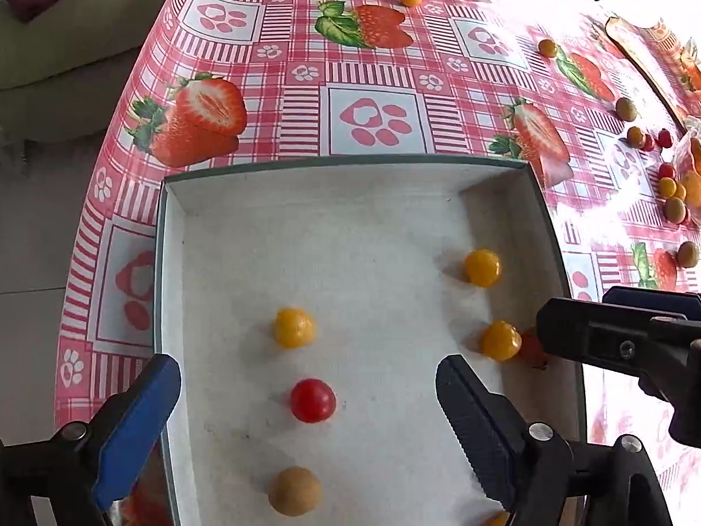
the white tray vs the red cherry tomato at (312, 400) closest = the red cherry tomato
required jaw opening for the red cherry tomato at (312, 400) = 0.021m
